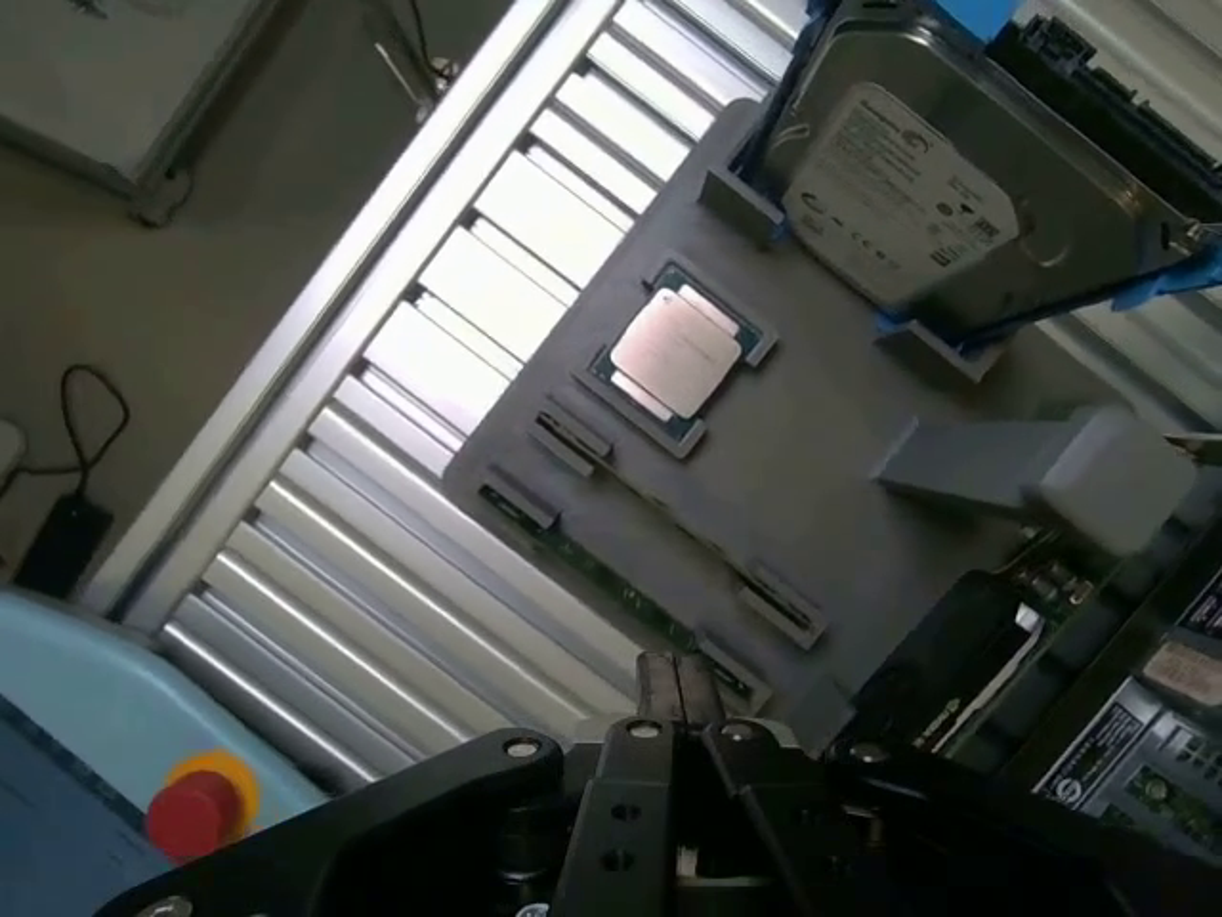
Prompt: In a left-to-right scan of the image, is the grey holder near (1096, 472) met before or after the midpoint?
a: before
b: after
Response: b: after

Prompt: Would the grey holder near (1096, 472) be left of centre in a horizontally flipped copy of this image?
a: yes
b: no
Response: a: yes

